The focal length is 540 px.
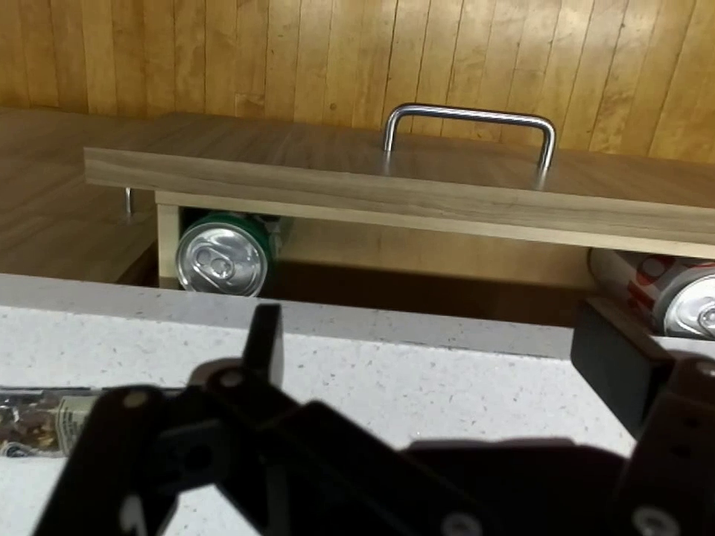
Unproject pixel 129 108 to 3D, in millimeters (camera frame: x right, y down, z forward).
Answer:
(-447, -313, 1037)

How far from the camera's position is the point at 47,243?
39.4 cm

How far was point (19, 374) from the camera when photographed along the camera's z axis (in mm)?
273

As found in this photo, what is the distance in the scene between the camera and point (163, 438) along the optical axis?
0.100 m

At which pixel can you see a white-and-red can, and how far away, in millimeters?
(711, 304), 321 millimeters

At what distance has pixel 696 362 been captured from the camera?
12.0cm

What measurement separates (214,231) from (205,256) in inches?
0.64

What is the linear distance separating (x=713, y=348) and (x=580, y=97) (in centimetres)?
86.3

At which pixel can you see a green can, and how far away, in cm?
(223, 257), 30.4 cm

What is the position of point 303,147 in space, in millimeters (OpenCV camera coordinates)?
(-34, -75, 334)

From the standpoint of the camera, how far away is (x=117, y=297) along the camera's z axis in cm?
28.1

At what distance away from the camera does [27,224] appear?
0.426 metres

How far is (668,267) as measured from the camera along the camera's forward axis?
332mm

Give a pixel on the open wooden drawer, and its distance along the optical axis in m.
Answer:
[440,205], 0.294 m

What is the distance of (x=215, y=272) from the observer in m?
0.308

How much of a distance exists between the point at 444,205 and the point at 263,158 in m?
0.101

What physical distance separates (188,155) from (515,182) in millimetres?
179

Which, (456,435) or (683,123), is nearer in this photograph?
(456,435)

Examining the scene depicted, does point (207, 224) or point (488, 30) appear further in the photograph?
point (488, 30)
